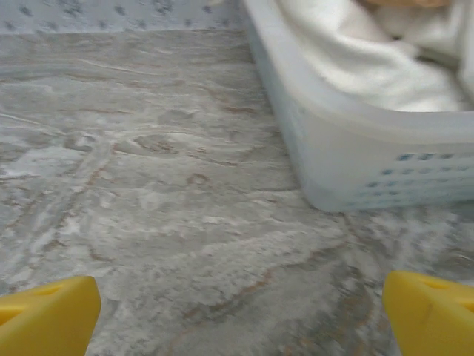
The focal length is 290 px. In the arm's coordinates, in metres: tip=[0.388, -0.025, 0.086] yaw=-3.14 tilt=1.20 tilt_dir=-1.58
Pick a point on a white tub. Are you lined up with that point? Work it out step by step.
White tub: at (361, 156)
Where the gripper would land if it went straight down: (236, 344)
Gap right in the image ≈ 0.054 m
Gap up in the image ≈ 0.057 m
Image right, in the arm's axes = (cos(yaw), sin(yaw)) = (cos(-3.14), sin(-3.14)) = (-1.000, -0.002)
Image up, in the arm's axes = (-sin(yaw), cos(yaw)) = (0.002, -1.000)
Move = gap right × image right + gap up × image up = 0.054 × (-1.000, -0.002) + 0.057 × (0.002, -1.000) = (-0.054, -0.057) m
New position = tip + move = (0.388, -0.025) + (-0.054, -0.057) = (0.334, -0.082) m
Distance to move = √((-0.054)² + (-0.057)²) = 0.079 m
Lined up (within 0.02 m)? 0.079 ≥ 0.02, so no
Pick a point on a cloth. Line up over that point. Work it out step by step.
Cloth: at (378, 68)
Where the gripper would land if it went straight down: (236, 344)
Gap right in the image ≈ 0.072 m
Gap up in the image ≈ 0.105 m
Image right, in the arm's axes = (cos(yaw), sin(yaw)) = (cos(-3.14), sin(-3.14)) = (-1.000, -0.002)
Image up, in the arm's axes = (-sin(yaw), cos(yaw)) = (0.002, -1.000)
Move = gap right × image right + gap up × image up = 0.072 × (-1.000, -0.002) + 0.105 × (0.002, -1.000) = (-0.072, -0.105) m
New position = tip + move = (0.388, -0.025) + (-0.072, -0.105) = (0.316, -0.130) m
Distance to move = √((-0.072)² + (-0.105)²) = 0.127 m
Lined up to begin with (within 0.02 m)? 0.127 ≥ 0.02, so no
